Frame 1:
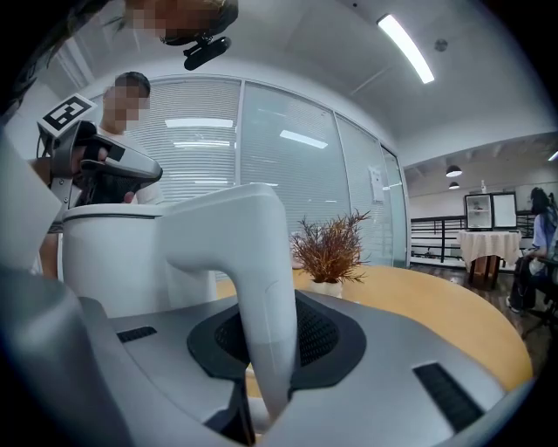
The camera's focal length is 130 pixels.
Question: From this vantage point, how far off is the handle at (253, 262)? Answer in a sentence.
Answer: The z-distance from the camera to the handle at (253, 262) is 2.3 inches.

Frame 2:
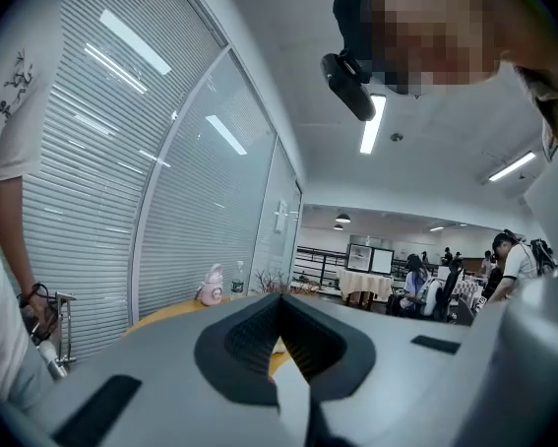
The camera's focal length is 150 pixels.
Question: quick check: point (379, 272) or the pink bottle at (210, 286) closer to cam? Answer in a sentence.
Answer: In the depth comparison of point (379, 272) and the pink bottle at (210, 286), the closer one is the pink bottle at (210, 286).

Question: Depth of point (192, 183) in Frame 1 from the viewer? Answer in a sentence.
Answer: In camera coordinates, point (192, 183) in Frame 1 has a depth of 28.1 inches.

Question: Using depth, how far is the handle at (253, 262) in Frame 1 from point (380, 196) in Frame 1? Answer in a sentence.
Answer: A straight line from the handle at (253, 262) in Frame 1 to point (380, 196) in Frame 1 would be 81.8 inches long.

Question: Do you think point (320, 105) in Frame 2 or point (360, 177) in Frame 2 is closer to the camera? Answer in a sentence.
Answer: Of point (320, 105) in Frame 2 and point (360, 177) in Frame 2, the one in front from the camera's view is point (320, 105) in Frame 2.

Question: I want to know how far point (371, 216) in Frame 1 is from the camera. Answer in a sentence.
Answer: Measured from the camera, point (371, 216) in Frame 1 is 56.7 inches away.

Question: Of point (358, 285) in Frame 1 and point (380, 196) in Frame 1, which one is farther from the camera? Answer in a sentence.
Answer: For point (380, 196) in Frame 1 versus point (358, 285) in Frame 1, the deeper object is point (380, 196) in Frame 1.

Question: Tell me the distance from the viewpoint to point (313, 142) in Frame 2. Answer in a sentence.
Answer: Looking through the camera, point (313, 142) in Frame 2 is about 128.3 inches away.

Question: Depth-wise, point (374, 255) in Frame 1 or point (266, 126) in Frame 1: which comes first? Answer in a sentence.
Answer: When point (374, 255) in Frame 1 and point (266, 126) in Frame 1 are compared by distance to the camera, the closer is point (266, 126) in Frame 1.

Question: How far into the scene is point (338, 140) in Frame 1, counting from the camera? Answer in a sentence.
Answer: Point (338, 140) in Frame 1 lies at roughly 49.5 inches from the camera.

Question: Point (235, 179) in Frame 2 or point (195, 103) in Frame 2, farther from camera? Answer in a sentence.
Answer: When point (235, 179) in Frame 2 and point (195, 103) in Frame 2 are compared by camera distance, the farther is point (235, 179) in Frame 2.

